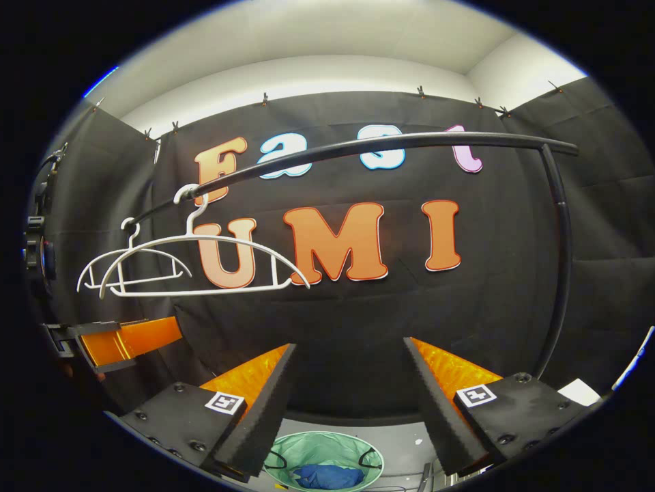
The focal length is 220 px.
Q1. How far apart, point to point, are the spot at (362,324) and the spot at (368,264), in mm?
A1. Roughly 271 mm in a straight line.

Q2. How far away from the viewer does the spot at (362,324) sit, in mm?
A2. Close to 804 mm.

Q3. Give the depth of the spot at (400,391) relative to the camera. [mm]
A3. 832 mm, roughly.

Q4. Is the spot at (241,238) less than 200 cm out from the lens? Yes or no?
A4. yes

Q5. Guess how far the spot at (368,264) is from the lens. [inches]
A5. The spot at (368,264) sits about 31.0 in away.

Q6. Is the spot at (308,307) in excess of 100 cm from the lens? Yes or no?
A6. no

